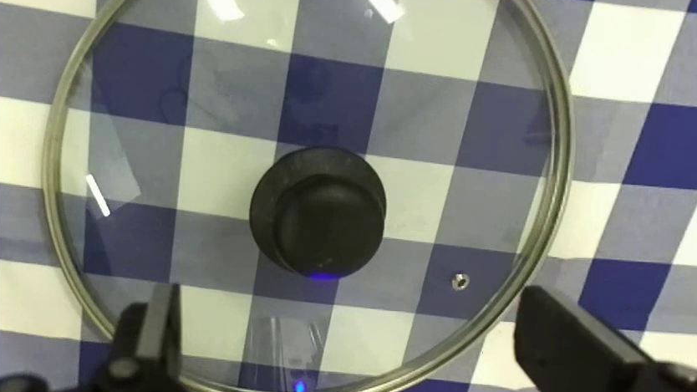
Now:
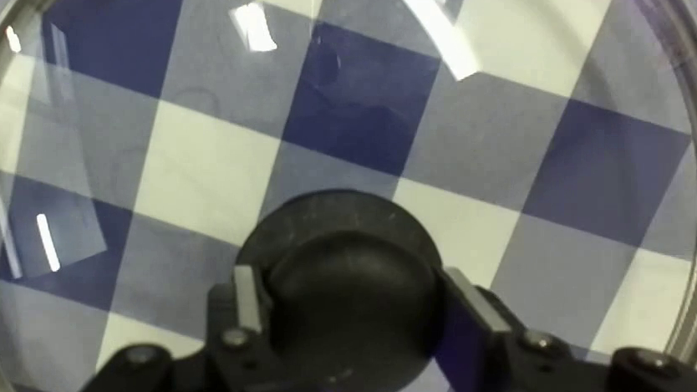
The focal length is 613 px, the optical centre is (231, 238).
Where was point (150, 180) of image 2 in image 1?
[186, 185]
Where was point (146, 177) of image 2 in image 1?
[183, 183]
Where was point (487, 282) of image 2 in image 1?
[437, 216]
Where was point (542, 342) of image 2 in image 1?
on the gripper
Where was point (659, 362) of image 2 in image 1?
on the gripper
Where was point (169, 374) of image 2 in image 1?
on the gripper
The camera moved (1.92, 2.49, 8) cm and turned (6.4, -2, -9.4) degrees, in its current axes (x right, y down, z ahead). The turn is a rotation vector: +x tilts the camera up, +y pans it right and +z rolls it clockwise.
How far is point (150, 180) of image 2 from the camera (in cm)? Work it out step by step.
In image 1: (186, 185)
Lens distortion: small
With the camera's turn undone = (186, 185) rotated by (-6.4, 2, 9.4) degrees = (211, 248)
Parallax in y = 248 − 180 = 68 px
Pixels from centre = 248 − 238 = 10 px
Depth = (focal length × move down − pixels from centre × move ahead) / parallax = (613 × 2.49 − 10 × 8) / 68 = (1526.37 − 80) / 68 = 1446.37 / 68 = 21.3 cm
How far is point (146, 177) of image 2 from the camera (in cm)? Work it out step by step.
In image 1: (183, 183)
Lens distortion: small
With the camera's turn undone = (183, 183) rotated by (-6.4, 2, 9.4) degrees = (209, 246)
Parallax in y = 246 − 177 = 69 px
Pixels from centre = 246 − 238 = 8 px
Depth = (focal length × move down − pixels from centre × move ahead) / parallax = (613 × 2.49 − 8 × 8) / 69 = (1526.37 − 64) / 69 = 1462.37 / 69 = 21.2 cm
